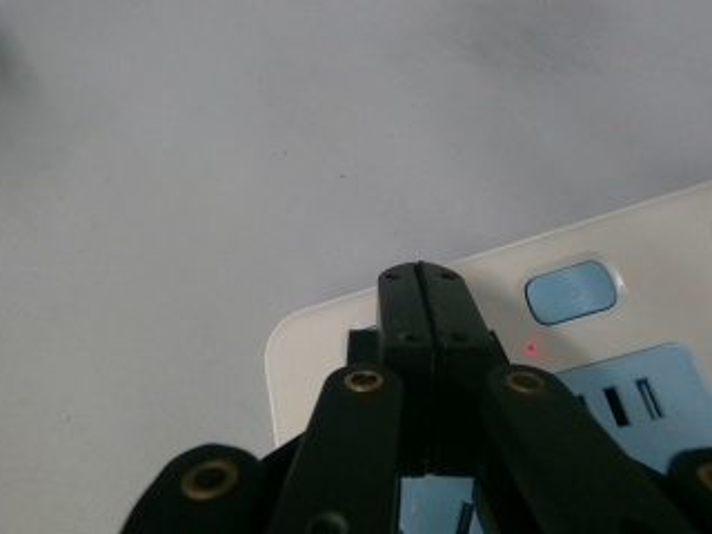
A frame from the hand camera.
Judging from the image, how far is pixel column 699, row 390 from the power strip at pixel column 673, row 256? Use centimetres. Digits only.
2.8
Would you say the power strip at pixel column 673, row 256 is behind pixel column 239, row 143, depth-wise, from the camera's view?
No
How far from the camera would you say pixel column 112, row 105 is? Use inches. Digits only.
8.5
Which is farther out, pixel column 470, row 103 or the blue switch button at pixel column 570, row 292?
pixel column 470, row 103
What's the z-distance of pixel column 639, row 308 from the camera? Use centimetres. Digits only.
9.9
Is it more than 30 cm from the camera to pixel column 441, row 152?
No
